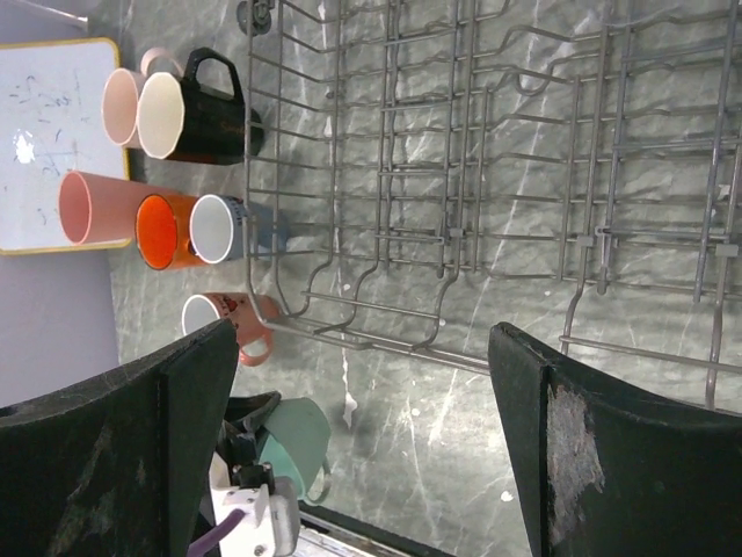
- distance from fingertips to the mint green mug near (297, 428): 296 mm.
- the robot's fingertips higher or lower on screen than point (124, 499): Higher.
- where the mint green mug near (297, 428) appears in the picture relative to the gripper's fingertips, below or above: Below.
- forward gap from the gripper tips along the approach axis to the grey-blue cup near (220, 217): 271 mm.
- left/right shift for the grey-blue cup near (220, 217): Left 166 mm.
